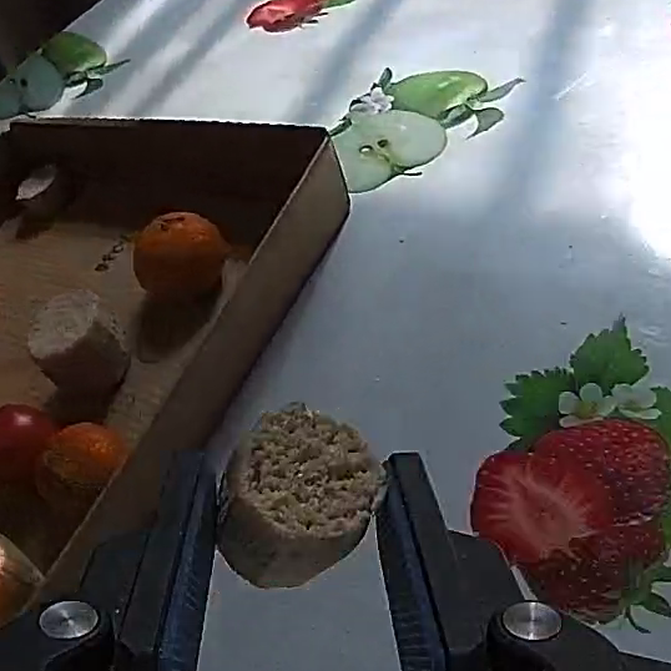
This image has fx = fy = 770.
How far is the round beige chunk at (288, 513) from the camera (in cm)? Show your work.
Physical span ≈ 2.8 cm
Edges: (257, 584), (332, 419)
Apparent span = √((332 − 257)² + (584 − 419)²) = 181 px
Depth = focal length × physical span ÷ apparent span = 770 × 2.8 ÷ 181 = 11.9 cm
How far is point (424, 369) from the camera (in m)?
0.240
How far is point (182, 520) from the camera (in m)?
0.099
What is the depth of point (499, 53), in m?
0.354
